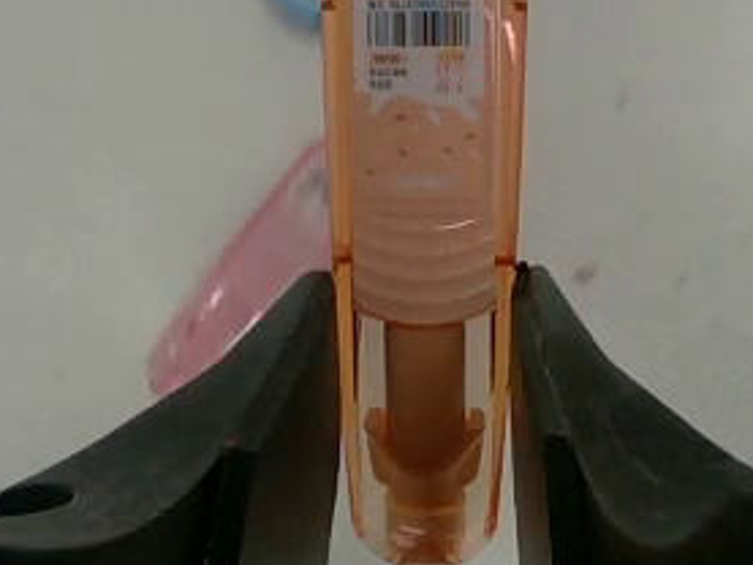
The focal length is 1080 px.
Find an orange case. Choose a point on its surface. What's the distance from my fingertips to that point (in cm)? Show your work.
Where the fingertips would meet: at (429, 293), depth ≈ 14.9 cm
Orange case: at (425, 175), depth ≈ 15.7 cm
Ahead = object depth - fingertip depth = 15.7 - 14.9 = 0.8 cm
Right of the fingertips ≈ -0.1 cm
Down from the fingertips ≈ -1.6 cm
Distance = √(ahead² + right² + down²) = √(0.8² + (-0.1)² + (-1.6)²) = 1.8 cm
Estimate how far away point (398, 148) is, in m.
0.156
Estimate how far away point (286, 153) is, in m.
0.301
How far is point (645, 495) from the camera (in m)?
0.073
